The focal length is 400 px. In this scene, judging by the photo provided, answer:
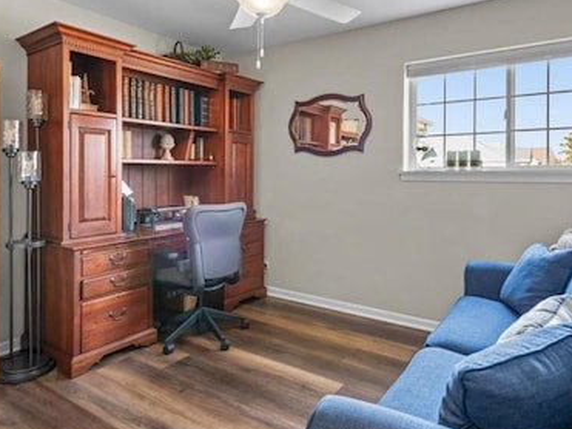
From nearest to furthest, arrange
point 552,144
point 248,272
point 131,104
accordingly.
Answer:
point 552,144 < point 131,104 < point 248,272

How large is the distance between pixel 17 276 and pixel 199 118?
5.88 ft

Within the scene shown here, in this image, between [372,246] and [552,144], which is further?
[372,246]

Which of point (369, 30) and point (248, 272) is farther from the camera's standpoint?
point (248, 272)

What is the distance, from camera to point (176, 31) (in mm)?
3511

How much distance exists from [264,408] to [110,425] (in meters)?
0.73

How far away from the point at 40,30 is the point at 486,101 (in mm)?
3013

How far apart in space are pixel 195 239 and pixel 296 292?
1.41 meters

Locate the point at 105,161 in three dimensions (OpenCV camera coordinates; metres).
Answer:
(-1.19, -0.37, 2.75)

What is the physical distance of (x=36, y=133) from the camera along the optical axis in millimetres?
2623

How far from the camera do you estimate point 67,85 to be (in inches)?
97.6

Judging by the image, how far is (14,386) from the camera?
246 centimetres

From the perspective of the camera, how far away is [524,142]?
8.85 feet

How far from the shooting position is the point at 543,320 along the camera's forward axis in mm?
1158

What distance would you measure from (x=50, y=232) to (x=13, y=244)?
24 cm

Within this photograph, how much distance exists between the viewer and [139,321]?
2.92 m

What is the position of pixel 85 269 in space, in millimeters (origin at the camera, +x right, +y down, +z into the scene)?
(-1215, 319, 2600)

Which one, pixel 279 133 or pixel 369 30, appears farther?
pixel 279 133

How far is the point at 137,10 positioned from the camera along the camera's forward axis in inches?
119

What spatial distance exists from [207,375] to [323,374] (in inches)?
27.0

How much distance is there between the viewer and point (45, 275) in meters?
2.78

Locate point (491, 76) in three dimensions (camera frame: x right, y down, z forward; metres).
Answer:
(1.53, -1.03, 2.79)

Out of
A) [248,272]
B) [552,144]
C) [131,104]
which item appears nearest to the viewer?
[552,144]
